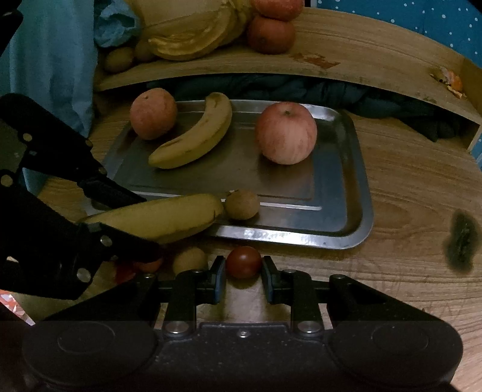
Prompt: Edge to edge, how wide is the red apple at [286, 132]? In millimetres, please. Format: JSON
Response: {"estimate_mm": 59}

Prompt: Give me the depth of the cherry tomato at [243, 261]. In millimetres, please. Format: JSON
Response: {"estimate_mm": 145}

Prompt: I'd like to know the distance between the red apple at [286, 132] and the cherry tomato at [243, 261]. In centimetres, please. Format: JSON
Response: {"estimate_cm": 11.9}

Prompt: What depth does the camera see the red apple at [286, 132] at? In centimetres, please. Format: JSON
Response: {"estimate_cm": 19.3}

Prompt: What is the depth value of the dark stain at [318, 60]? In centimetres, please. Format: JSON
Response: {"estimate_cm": 24.2}

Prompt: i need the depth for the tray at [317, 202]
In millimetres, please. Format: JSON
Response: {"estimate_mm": 202}

